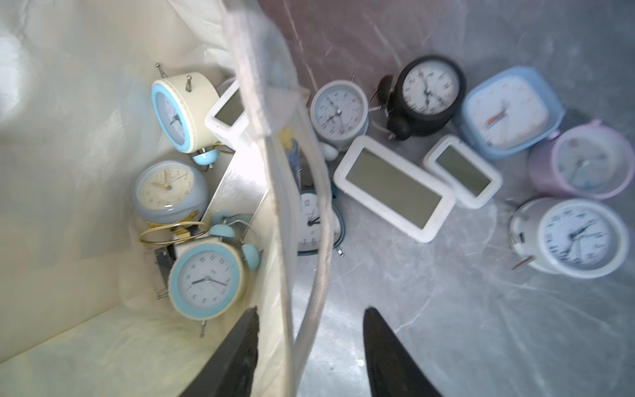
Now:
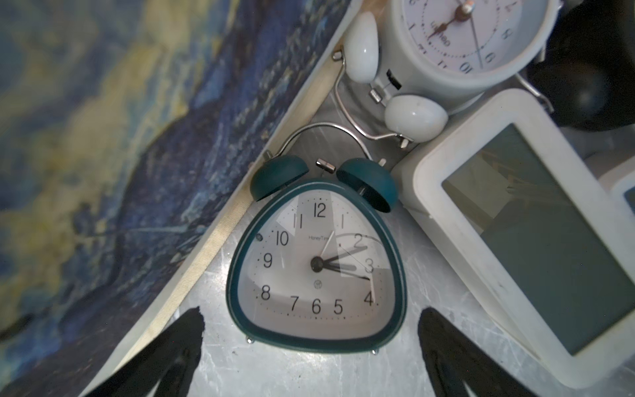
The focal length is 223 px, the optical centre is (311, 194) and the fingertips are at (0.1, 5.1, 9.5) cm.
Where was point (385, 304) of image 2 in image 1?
[337, 230]
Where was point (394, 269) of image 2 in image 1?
[336, 216]
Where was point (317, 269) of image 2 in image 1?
[311, 225]
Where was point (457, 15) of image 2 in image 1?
[336, 113]
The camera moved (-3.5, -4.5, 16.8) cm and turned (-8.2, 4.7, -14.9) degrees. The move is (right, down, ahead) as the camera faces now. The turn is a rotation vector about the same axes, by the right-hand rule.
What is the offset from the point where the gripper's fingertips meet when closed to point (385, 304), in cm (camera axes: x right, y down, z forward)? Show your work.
Same point in image 1: (337, 230)
Lens distortion: small
Corrected for the turn = (337, 230) rotated by (8.2, -4.7, 14.9) degrees = (313, 201)
Shift in y = 201 - 304 = -103 px
Pixels from centre = 201 - 194 = 7 px
Depth = (focal length * move down - pixels from centre * move ahead) / shift = (223 * (-4.5) - 7 * 16.8) / (-103) = (-1003.5 - 117.6) / (-103) = -1121.1 / (-103) = 10.9 cm
Right of the camera ~ 3.6 cm
Down from the camera ~ 5.0 cm
From the fingertips = (right, down, depth) - fingertips = (3.6, 5.0, 10.9) - (0.1, 5.1, 9.5) = (3.5, -0.1, 1.4) cm
Between the fingers? maybe
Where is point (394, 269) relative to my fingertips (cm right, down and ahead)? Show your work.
Same point in image 1: (336, 216)
Lens distortion: small
Corrected for the turn = (336, 216) rotated by (8.2, -4.7, 14.9) degrees = (315, 188)
Shift in y = 188 - 269 = -81 px
Pixels from centre = 188 - 194 = -6 px
Depth = (focal length * move down - pixels from centre * move ahead) / shift = (223 * (-4.5) - (-6) * 16.8) / (-81) = (-1003.5 - (-100.8)) / (-81) = -902.7 / (-81) = 11.1 cm
Right of the camera ~ 4.2 cm
Down from the camera ~ 3.5 cm
From the fingertips = (right, down, depth) - fingertips = (4.2, 3.5, 11.1) - (0.1, 5.1, 9.5) = (4.1, -1.6, 1.6) cm
Between the fingers? no
